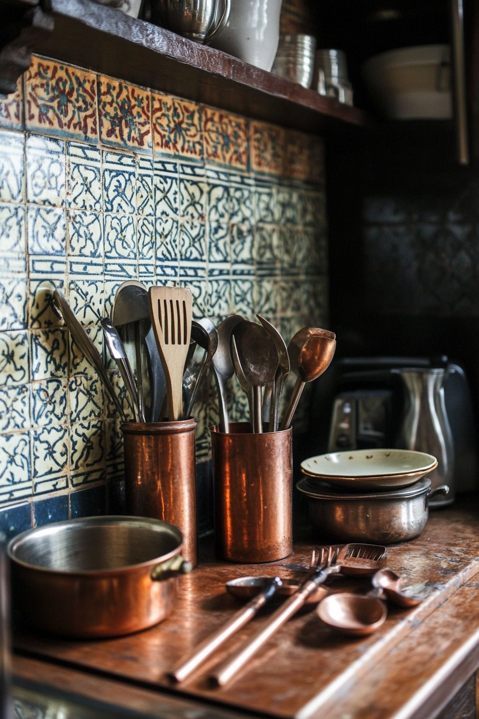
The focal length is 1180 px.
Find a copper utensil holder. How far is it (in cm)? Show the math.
Location: (163, 476)
Opposite edges: (150, 424), (193, 565)
Span in the image = √((193 - 150)² + (565 - 424)²) = 147 px
Actual span ≈ 17.7 cm
Depth = focal length × actual span / span in the image = 1180 × 17.7 / 147 = 142.1 cm
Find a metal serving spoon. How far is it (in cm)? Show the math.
Location: (85, 346)
Opposite edges: (54, 291), (125, 419)
Span in the image = √((125 - 54)² + (419 - 291)²) = 146 px
Actual span ≈ 17.5 cm
Depth = focal length × actual span / span in the image = 1180 × 17.5 / 146 = 141.4 cm
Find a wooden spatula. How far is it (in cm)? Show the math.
Location: (172, 338)
Opposite edges: (169, 287), (177, 419)
Span in the image = √((177 - 169)² + (419 - 287)²) = 132 px
Actual span ≈ 16.1 cm
Depth = focal length × actual span / span in the image = 1180 × 16.1 / 132 = 143.9 cm
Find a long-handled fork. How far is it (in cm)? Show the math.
Location: (276, 620)
Opposite edges: (216, 683), (337, 549)
Span in the image = √((337 - 216)² + (683 - 549)²) = 181 px
Actual span ≈ 19.0 cm
Depth = focal length × actual span / span in the image = 1180 × 19.0 / 181 = 123.9 cm
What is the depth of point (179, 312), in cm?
142.8
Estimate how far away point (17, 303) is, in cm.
136.9
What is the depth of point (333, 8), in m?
1.957
